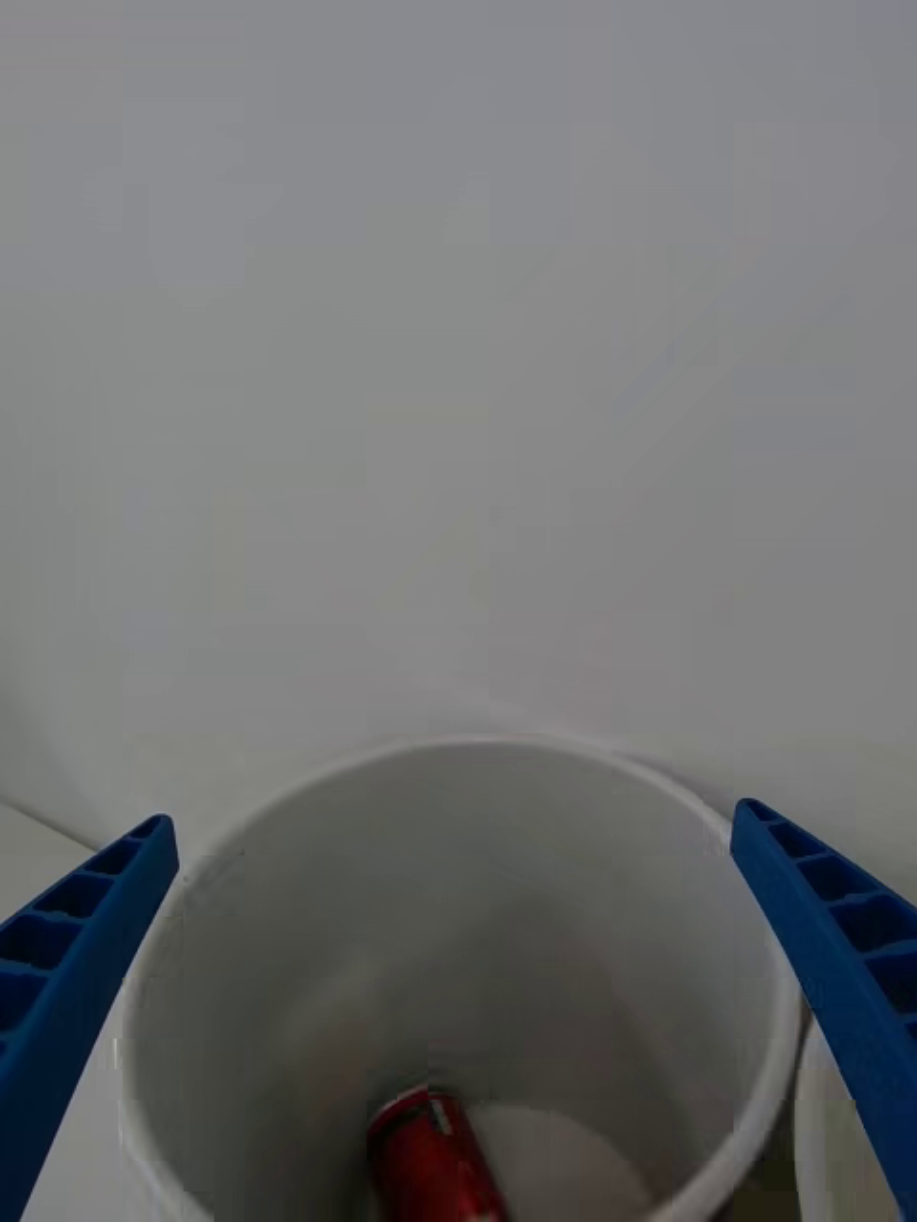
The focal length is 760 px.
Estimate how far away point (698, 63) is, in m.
0.201
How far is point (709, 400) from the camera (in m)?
0.236
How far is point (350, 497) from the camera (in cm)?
32.9
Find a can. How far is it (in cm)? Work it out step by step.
Location: (434, 1156)
Opposite edges: (374, 1191), (478, 1147)
Apparent size = sqrt((478 - 374)^2 + (1191 - 1147)^2) = 113 px
Actual size: about 5.3 cm
Distance = focal length * actual size / apparent size = 760 * 5.3 / 113 = 35.6 cm
